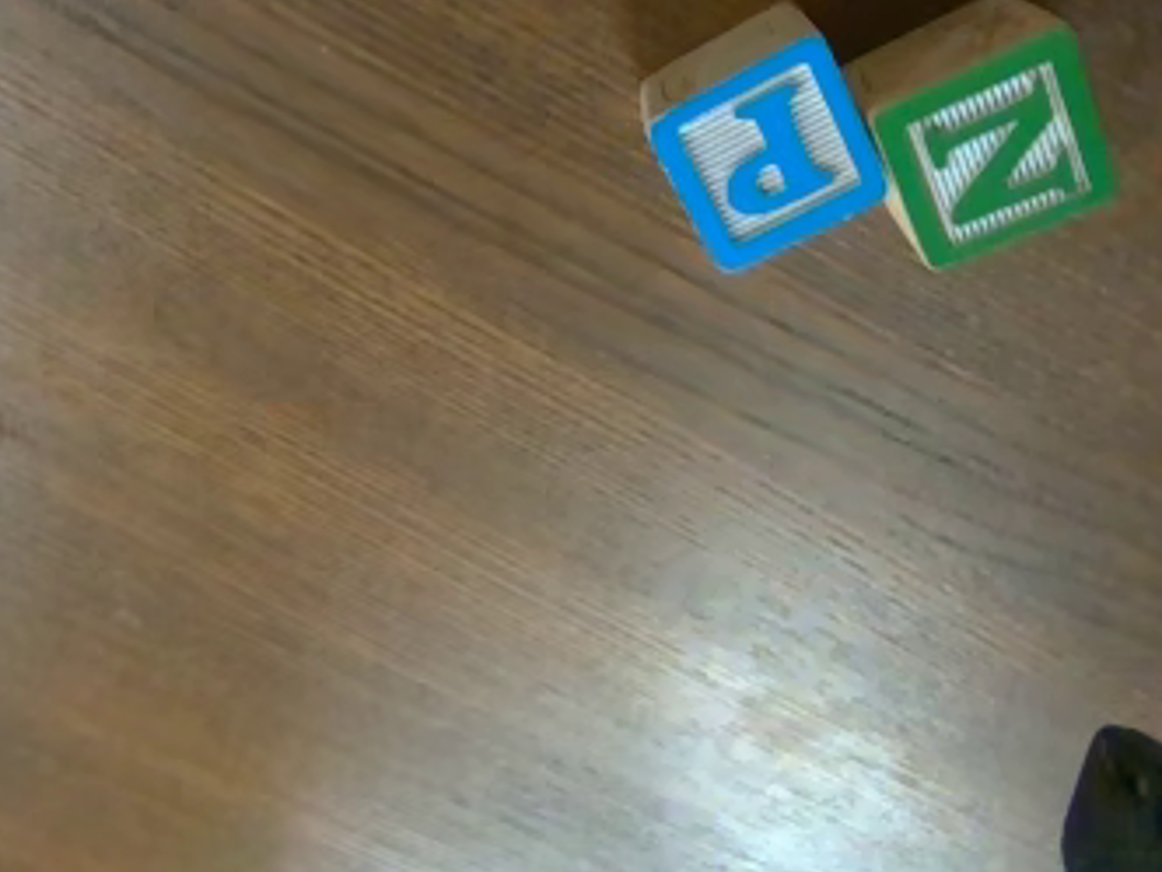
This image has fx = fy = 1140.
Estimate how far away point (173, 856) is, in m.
0.333
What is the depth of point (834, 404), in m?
0.234
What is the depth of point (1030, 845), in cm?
28.8
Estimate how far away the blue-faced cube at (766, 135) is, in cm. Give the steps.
Real size: about 2.9 cm
Endpoints: (673, 182), (849, 95)
Apparent size = sqrt((849 - 673)^2 + (182 - 95)^2) = 196 px
Depth = focal length * real size / apparent size = 1140 * 2.9 / 196 = 16.9 cm
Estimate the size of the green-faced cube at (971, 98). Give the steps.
Real size: about 3.8 cm
Endpoints: (941, 23), (1026, 234)
Apparent size = sqrt((1026 - 941)^2 + (234 - 23)^2) = 227 px
